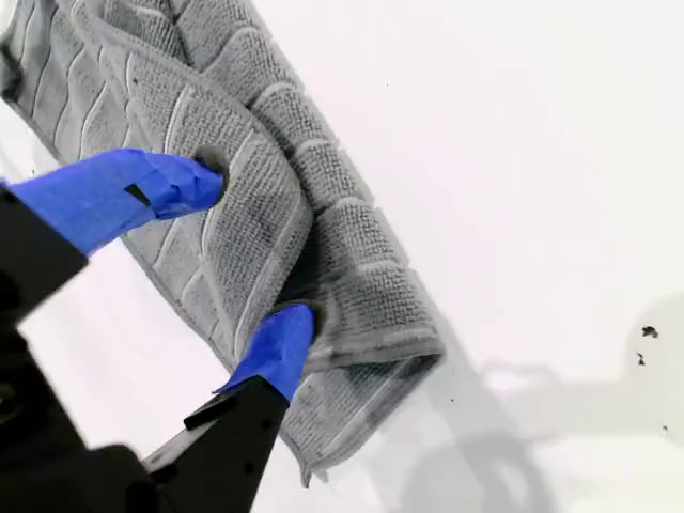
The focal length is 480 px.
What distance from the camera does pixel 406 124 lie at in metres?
0.161

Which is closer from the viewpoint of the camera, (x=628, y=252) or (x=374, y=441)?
(x=628, y=252)

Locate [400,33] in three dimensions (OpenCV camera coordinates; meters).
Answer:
(0.018, -0.072, 0.157)

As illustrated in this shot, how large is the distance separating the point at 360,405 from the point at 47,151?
0.811 feet

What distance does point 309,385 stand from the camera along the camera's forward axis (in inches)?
7.48

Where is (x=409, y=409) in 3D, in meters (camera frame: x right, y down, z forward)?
(0.022, 0.054, 0.170)

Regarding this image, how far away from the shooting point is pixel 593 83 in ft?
0.426

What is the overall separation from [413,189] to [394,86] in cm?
3.5

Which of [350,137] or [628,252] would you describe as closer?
[628,252]

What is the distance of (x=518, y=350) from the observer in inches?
5.78

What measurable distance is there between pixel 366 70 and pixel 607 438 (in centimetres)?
13.6

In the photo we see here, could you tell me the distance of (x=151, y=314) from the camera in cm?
25.3

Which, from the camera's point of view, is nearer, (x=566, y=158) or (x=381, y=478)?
(x=566, y=158)

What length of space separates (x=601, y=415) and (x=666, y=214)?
58mm

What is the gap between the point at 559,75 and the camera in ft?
0.440

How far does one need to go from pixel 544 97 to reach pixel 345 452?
14.2cm

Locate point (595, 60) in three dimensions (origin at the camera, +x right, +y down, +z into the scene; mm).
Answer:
(66, -52, 129)

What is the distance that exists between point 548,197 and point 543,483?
8.6 centimetres

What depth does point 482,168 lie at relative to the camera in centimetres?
14.9

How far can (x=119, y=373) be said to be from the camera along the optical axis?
0.901 feet

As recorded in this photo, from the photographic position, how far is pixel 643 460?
0.131m
